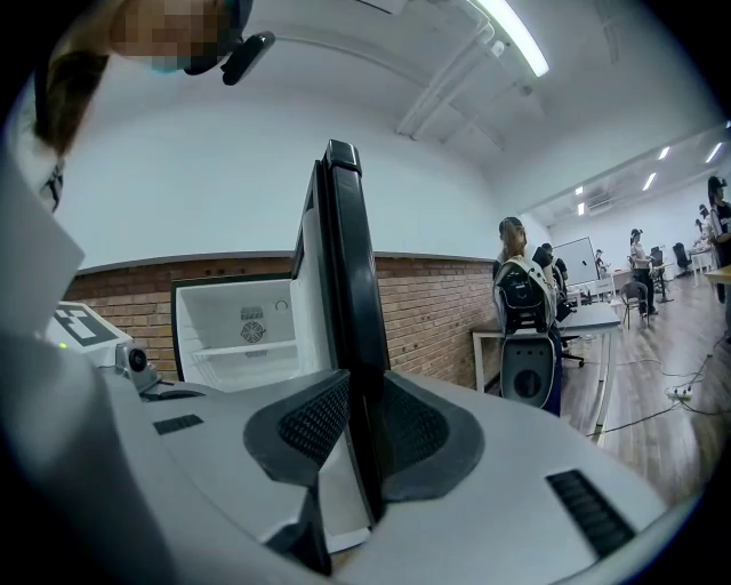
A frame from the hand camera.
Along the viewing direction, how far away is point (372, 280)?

11.6 centimetres from the camera.

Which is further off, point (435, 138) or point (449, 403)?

Point (435, 138) sits farther back.

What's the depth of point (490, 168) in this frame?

It's 202.5 centimetres away.

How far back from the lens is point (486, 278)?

The depth is 178.4 centimetres.

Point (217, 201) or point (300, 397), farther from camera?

Probably point (217, 201).

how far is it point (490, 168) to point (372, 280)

Around 325.5 centimetres, point to point.

